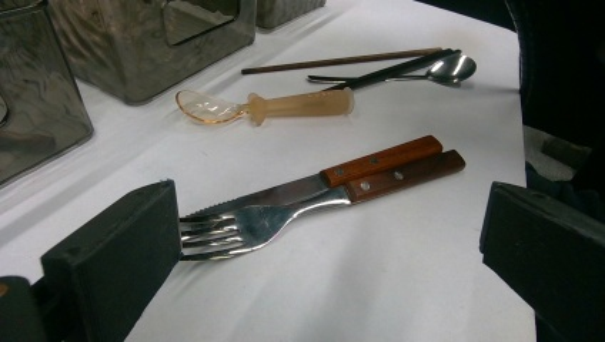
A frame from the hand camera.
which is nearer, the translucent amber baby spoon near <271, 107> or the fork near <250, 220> fork
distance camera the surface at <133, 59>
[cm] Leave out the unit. 19.6
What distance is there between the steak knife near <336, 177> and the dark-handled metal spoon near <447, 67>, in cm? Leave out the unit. 20.8
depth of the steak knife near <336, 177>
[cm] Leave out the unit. 18.5
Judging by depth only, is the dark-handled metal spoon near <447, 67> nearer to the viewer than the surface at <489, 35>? Yes.
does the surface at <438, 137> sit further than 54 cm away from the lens No.
